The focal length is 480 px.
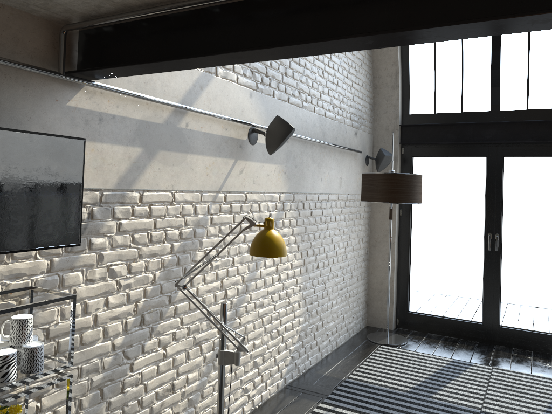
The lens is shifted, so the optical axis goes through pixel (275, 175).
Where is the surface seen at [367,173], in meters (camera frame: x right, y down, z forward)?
(0.84, -0.02, 4.37)

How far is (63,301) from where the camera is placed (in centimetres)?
223

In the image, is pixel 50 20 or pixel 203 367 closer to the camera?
pixel 50 20

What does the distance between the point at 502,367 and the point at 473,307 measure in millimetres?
2688

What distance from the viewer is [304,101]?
446 centimetres

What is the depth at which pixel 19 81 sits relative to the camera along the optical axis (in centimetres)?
202

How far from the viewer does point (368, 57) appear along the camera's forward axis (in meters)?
6.10

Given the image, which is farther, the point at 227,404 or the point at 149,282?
the point at 227,404

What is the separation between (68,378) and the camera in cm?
191

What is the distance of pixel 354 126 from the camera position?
569 cm

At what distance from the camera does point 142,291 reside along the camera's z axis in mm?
2670

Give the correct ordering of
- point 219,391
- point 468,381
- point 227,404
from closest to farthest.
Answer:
point 219,391, point 227,404, point 468,381

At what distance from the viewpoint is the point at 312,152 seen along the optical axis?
4.64m

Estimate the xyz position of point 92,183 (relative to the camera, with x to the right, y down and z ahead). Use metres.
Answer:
(-0.91, 0.04, 2.36)

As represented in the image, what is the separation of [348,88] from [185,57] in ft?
12.6

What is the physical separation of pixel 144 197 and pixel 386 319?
443 centimetres

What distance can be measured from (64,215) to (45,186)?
0.45 ft

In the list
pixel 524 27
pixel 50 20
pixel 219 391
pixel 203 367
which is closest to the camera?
pixel 524 27

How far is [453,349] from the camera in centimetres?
544

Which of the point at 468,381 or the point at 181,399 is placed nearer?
the point at 181,399

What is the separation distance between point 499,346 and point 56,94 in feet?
18.1

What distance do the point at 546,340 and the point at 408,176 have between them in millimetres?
2884

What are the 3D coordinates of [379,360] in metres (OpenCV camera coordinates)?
(1.08, 1.92, 4.95)
